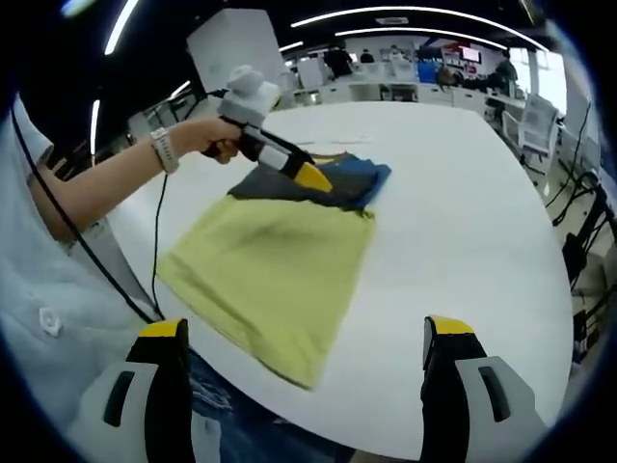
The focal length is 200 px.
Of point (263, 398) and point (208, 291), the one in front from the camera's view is point (263, 398).
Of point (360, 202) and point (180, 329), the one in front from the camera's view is point (180, 329).
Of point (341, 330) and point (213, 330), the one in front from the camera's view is point (341, 330).
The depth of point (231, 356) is nineteen centimetres.
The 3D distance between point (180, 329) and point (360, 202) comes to twenty-nine centimetres.
